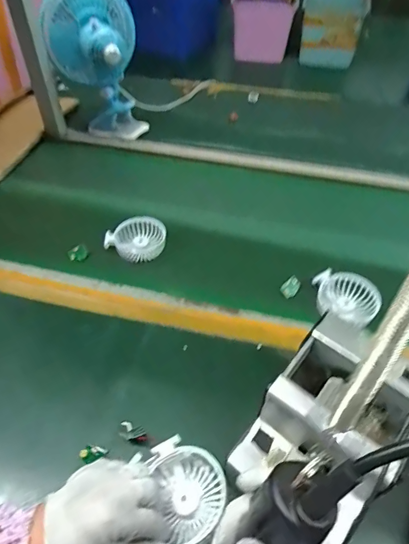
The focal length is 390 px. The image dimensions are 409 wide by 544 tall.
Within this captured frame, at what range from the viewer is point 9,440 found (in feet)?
1.682

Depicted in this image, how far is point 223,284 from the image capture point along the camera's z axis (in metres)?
0.665

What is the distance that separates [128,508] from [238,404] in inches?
8.19

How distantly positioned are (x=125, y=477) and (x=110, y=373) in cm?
20.1

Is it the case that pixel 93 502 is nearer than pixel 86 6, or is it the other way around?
pixel 93 502

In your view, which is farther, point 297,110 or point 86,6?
point 297,110

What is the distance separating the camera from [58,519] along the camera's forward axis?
0.341 meters

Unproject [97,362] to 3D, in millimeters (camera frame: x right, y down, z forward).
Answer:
(-154, 130, 564)

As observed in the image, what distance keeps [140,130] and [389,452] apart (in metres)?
0.902

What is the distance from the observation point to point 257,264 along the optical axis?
2.133 ft

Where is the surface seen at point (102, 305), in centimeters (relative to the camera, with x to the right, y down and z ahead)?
(-16.0, 5.2, 60.9)

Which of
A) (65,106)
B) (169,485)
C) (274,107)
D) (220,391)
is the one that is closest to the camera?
(169,485)

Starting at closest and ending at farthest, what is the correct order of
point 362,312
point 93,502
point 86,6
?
point 93,502, point 362,312, point 86,6

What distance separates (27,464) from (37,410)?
0.215ft

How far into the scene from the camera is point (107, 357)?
22.25 inches

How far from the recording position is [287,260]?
0.644 metres

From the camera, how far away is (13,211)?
0.774 m

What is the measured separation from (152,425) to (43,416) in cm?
15.2

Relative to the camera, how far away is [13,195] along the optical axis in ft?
2.571

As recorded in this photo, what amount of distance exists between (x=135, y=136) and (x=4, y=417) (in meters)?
0.676

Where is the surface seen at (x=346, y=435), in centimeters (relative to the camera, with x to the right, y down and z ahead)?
(12.4, 14.2, 34.0)

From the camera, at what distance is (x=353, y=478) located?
171mm
